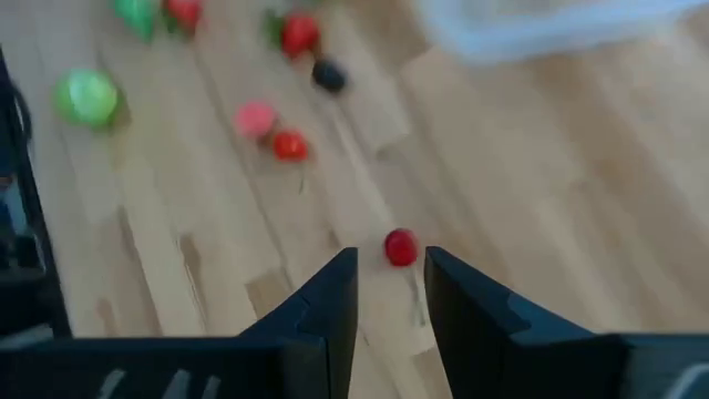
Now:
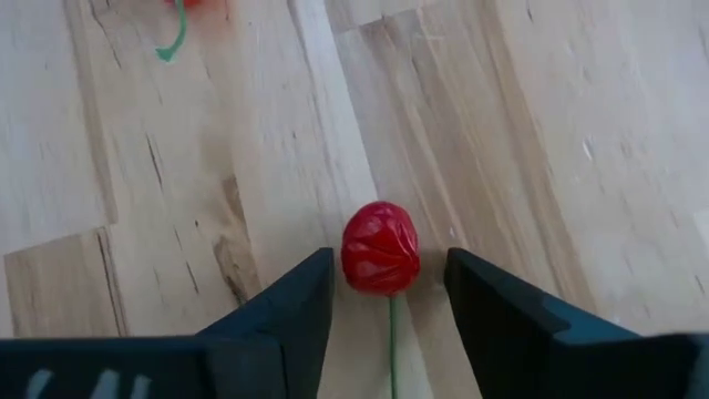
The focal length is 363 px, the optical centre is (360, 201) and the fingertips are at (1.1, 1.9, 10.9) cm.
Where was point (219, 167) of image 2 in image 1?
[326, 227]
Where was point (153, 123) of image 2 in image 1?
[294, 214]
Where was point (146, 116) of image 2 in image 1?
[291, 212]
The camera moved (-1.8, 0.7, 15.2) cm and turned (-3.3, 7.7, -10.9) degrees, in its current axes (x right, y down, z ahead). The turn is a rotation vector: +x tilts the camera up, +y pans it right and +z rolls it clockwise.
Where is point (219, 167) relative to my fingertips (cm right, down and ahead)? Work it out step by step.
In image 1: (326, 227)
Lens distortion: small
Without the rotation = (326, 227) rotated by (3.3, -7.7, 10.9) degrees = (274, 195)
Parallax in x = 274 - 219 = 55 px
Pixels from centre = 274 - 360 = -86 px
Depth = (focal length * move right - pixels from centre * move ahead) / parallax = (363 * (-1.8) - (-86) * 15.2) / 55 = (-653.4 - (-1307.2)) / 55 = 653.8 / 55 = 11.9 cm
Right of the camera = (x - centre x) * depth / focal length = (219 - 360) * 11.9 / 363 = -4.6 cm
Down from the camera = (y - centre y) * depth / focal length = (167 - 201) * 11.9 / 363 = -1.1 cm
Offset = (right, down, depth) - fingertips = (-4.6, -1.1, 11.9) - (1.1, 1.9, 10.9) = (-5.7, -3.0, 1.0) cm
Between the fingers? no
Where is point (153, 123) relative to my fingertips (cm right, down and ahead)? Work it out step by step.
In image 1: (294, 214)
Lens distortion: small
Without the rotation = (294, 214) rotated by (3.3, -7.7, 10.9) degrees = (243, 175)
Parallax in x = 243 - 153 = 90 px
Pixels from centre = 243 - 360 = -117 px
Depth = (focal length * move right - pixels from centre * move ahead) / parallax = (363 * (-1.8) - (-117) * 15.2) / 90 = (-653.4 - (-1778.4)) / 90 = 1125 / 90 = 12.5 cm
Right of the camera = (x - centre x) * depth / focal length = (153 - 360) * 12.5 / 363 = -7.1 cm
Down from the camera = (y - centre y) * depth / focal length = (123 - 201) * 12.5 / 363 = -2.7 cm
Offset = (right, down, depth) - fingertips = (-7.1, -2.7, 12.5) - (1.1, 1.9, 10.9) = (-8.2, -4.6, 1.6) cm
Between the fingers? no
